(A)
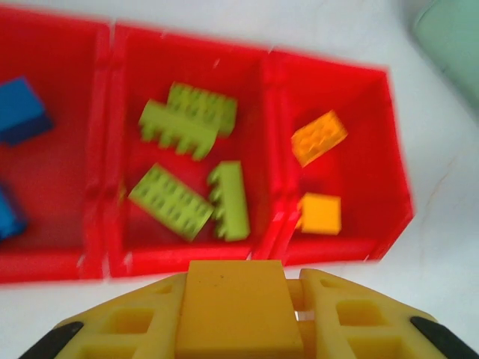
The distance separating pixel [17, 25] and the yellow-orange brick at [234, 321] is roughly 0.237 m.
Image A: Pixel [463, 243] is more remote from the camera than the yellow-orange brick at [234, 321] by 0.295 m.
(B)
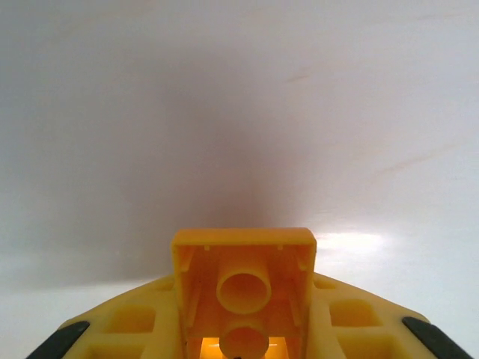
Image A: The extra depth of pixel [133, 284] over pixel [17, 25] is 0.048 m.
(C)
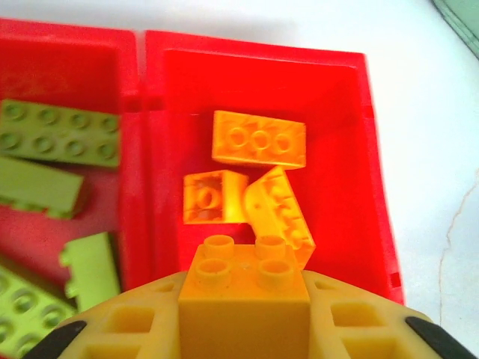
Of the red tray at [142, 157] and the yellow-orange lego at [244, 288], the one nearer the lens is the yellow-orange lego.
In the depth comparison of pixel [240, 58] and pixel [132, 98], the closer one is pixel [132, 98].
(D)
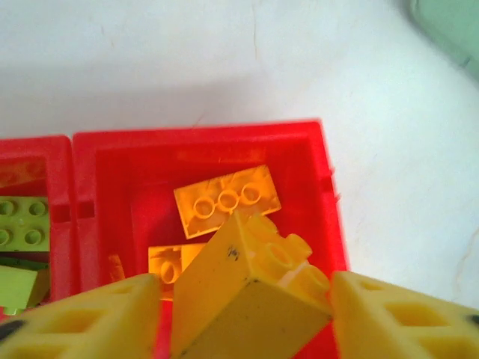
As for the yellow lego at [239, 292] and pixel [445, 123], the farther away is pixel [445, 123].
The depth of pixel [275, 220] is 0.200 m.
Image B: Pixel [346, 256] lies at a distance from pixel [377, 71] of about 0.066 m.
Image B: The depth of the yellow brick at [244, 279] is 0.070 m.
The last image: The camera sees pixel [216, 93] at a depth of 0.230 m.
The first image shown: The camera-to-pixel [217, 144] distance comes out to 0.289 m.
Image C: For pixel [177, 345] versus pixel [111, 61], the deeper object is pixel [111, 61].
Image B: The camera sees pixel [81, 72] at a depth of 0.083 m.
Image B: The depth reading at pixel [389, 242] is 0.112 m.
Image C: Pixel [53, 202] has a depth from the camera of 0.148 m.
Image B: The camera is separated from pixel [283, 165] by 0.098 m.
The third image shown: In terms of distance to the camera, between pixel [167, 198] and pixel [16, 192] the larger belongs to pixel [16, 192].
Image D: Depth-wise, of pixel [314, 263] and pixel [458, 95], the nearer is pixel [314, 263].
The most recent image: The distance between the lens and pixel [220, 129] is 0.144 m.
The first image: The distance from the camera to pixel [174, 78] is 0.259 m.
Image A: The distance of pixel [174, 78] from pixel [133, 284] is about 0.180 m.
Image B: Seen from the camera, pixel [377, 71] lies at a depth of 0.094 m.
